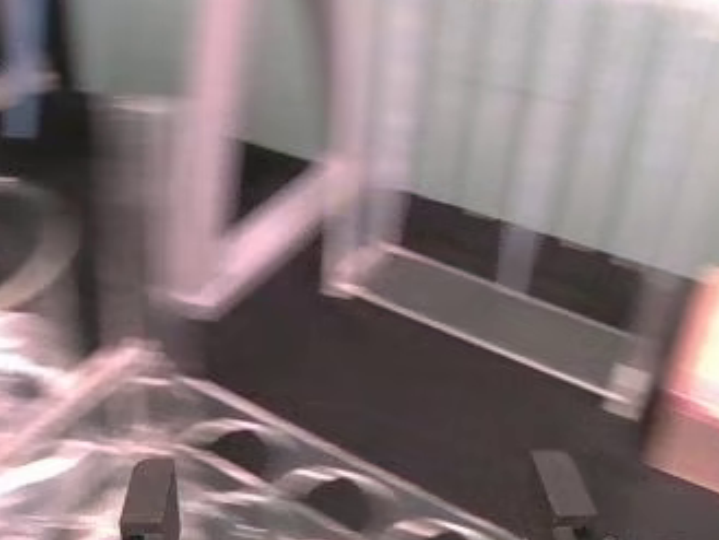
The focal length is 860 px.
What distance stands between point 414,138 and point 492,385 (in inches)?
20.34

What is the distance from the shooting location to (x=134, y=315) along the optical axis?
42.2cm

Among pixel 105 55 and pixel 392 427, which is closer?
pixel 392 427

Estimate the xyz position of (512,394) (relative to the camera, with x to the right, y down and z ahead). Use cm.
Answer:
(6.8, 5.6, 40.0)

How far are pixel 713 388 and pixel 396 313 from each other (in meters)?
0.15

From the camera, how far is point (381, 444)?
1.214ft

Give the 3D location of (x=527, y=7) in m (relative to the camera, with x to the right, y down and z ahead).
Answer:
(0.146, -0.229, 0.749)

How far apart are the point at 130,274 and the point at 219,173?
89 millimetres

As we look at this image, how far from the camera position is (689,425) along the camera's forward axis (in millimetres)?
353

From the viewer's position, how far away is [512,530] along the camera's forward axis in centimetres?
34.1

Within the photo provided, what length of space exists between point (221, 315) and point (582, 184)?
1.627ft

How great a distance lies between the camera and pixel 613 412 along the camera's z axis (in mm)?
396

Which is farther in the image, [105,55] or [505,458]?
[105,55]

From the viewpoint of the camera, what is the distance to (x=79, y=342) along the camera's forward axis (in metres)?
0.40

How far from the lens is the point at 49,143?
566mm

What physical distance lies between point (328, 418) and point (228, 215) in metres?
0.17

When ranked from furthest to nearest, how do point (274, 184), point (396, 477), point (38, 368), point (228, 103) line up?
point (274, 184), point (228, 103), point (396, 477), point (38, 368)

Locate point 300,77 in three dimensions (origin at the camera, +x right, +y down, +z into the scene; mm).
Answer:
(-64, -207, 912)

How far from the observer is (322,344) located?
0.42 meters

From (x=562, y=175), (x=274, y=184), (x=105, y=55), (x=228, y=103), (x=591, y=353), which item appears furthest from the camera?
(x=105, y=55)

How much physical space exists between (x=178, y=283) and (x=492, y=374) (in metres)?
0.16

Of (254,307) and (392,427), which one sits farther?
(254,307)

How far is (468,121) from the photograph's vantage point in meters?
0.85
